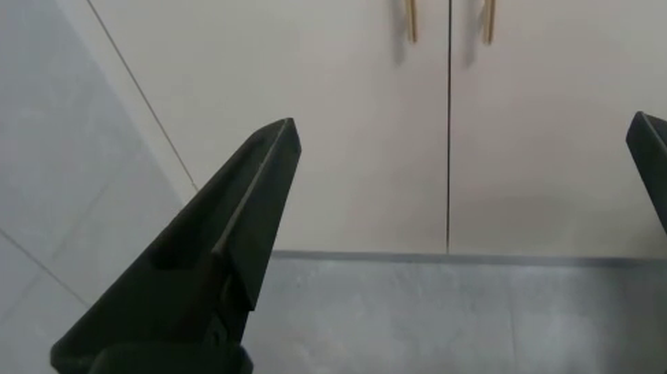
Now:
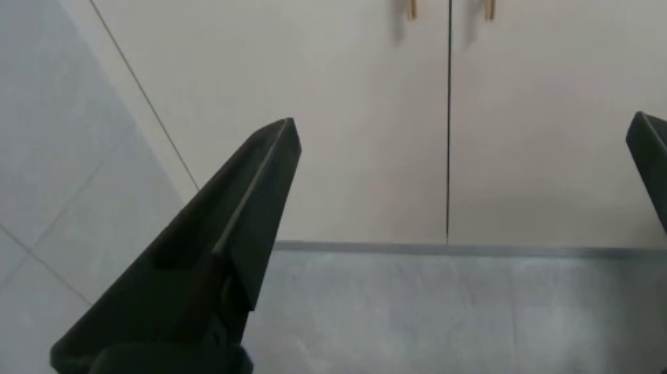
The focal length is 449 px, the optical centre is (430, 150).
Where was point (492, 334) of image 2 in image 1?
[492, 342]
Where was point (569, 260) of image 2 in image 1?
[568, 269]
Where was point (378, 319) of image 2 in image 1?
[380, 327]
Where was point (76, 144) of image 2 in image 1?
[86, 161]
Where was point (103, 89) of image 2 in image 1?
[112, 106]
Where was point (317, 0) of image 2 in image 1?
[320, 22]
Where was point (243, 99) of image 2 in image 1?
[248, 115]
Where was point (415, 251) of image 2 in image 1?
[416, 259]
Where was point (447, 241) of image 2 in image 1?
[447, 249]
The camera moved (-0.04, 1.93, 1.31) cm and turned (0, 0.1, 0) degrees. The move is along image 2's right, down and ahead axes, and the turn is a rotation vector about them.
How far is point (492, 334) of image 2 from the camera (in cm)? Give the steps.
Same point in image 1: (492, 342)
Lens distortion: small
With the camera's turn undone = (492, 342) rotated by (0, -0.1, 0) degrees = (491, 342)
Parallax in y = 342 - 334 = 8 px, too small to triangulate
Depth: about 76.2 cm
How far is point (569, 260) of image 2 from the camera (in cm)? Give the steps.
Same point in image 1: (568, 269)
Lens distortion: small
With the camera's turn undone = (568, 269) rotated by (0, -0.1, 0) degrees = (567, 269)
Parallax in y = 269 - 260 = 9 px, too small to triangulate
Depth: about 85.3 cm
